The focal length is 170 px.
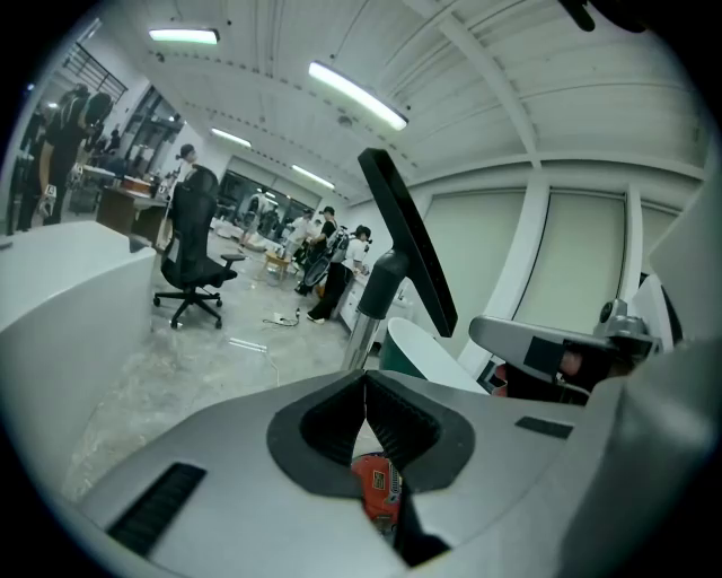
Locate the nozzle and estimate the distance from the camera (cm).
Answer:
(408, 244), 19.5 cm

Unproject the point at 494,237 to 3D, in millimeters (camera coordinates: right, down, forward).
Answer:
(1469, -544, 1603)

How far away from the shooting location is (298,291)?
3.025 m

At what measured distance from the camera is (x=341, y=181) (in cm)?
409.5

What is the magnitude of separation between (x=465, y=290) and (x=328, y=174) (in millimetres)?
4231

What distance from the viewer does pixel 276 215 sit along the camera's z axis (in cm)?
442.8

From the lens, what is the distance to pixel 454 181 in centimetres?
214.6

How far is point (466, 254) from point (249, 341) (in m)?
2.442

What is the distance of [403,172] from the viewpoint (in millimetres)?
2534

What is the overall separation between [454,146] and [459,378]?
106.33 inches

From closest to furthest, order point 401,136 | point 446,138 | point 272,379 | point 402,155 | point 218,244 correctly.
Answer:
point 272,379, point 446,138, point 401,136, point 402,155, point 218,244

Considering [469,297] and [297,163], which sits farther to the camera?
[297,163]

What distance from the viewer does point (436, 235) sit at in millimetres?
2354

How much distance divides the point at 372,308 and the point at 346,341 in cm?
209.9

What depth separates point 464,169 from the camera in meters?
1.879

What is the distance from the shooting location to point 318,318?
2.386m

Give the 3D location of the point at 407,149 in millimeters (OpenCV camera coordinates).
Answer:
(695, -2157, 2227)

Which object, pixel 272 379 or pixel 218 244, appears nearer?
pixel 272 379
